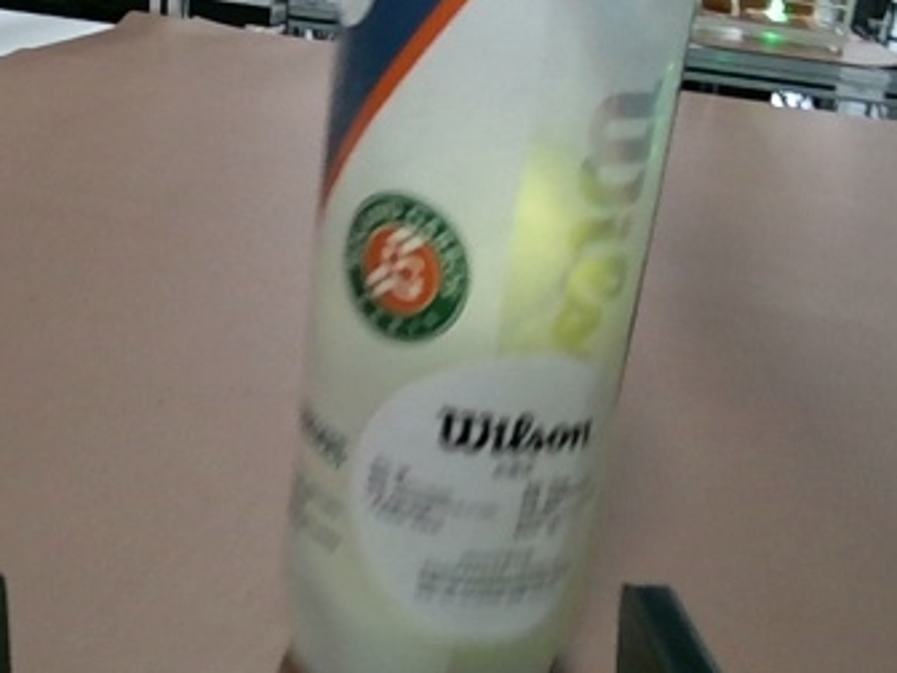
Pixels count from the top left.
How long is a straight line from the fingertips to the can seen at (489, 212)?
A. 4.7 in B. 6.9 in C. 10.2 in D. 3.2 in
Answer: D. 3.2 in
